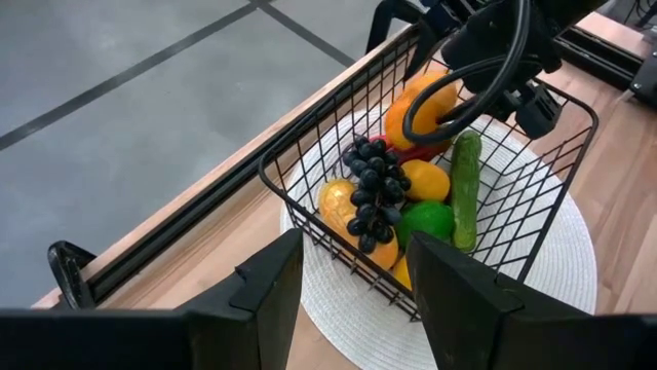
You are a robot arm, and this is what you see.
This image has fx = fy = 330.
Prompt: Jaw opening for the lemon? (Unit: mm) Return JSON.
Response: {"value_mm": 46}

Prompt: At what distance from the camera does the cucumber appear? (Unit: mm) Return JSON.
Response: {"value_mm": 381}

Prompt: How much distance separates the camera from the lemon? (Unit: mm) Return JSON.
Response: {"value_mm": 371}

